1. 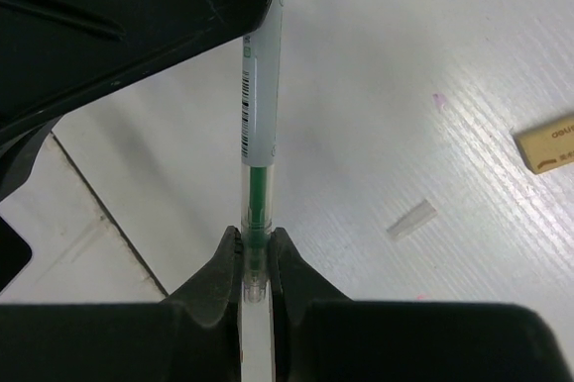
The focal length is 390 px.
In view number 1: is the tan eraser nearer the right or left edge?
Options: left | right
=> right
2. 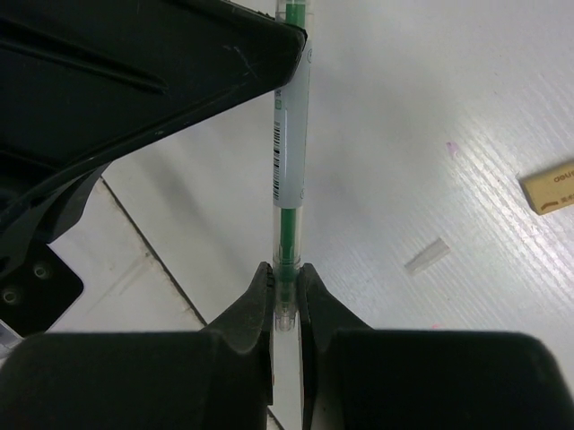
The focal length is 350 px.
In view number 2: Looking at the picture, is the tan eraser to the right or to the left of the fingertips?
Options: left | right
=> right
